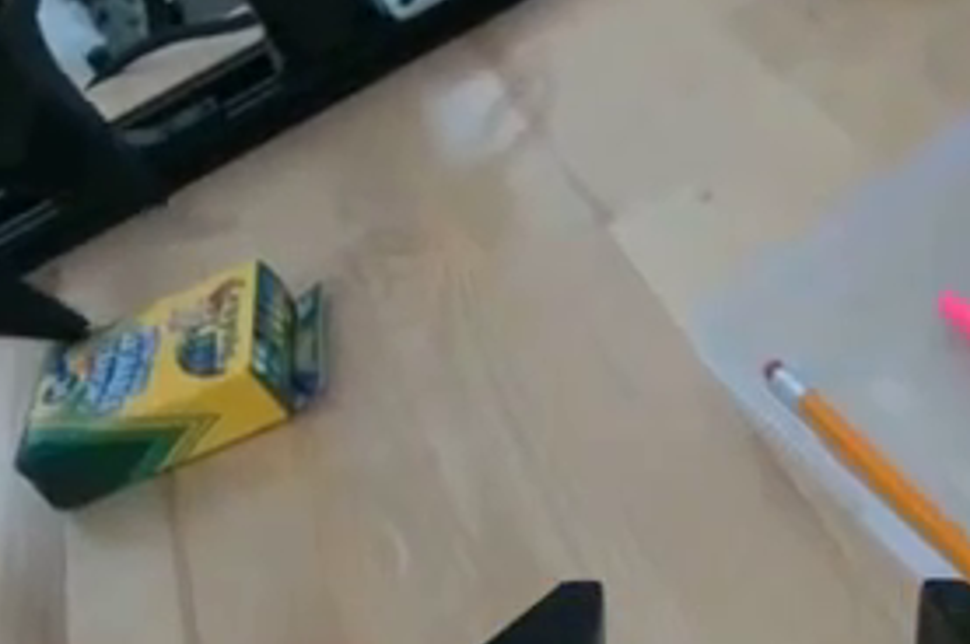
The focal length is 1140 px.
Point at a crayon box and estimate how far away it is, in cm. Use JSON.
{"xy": [173, 376], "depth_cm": 41.4}
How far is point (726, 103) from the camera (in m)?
0.460
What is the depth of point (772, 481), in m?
0.328
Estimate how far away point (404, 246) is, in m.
0.468
